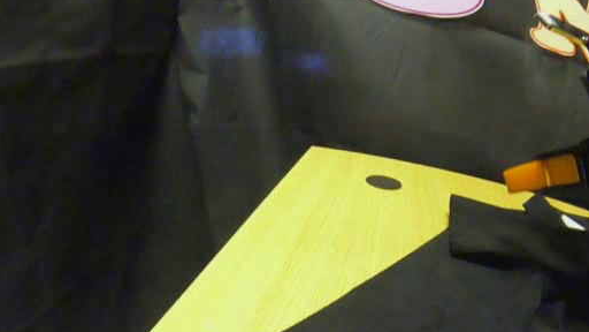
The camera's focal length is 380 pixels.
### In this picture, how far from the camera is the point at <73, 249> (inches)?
16.7

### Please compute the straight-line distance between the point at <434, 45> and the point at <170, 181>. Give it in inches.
24.0

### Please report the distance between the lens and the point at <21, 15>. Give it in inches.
13.1

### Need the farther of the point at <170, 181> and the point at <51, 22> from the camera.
point at <170, 181>

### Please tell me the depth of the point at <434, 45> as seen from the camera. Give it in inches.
25.8

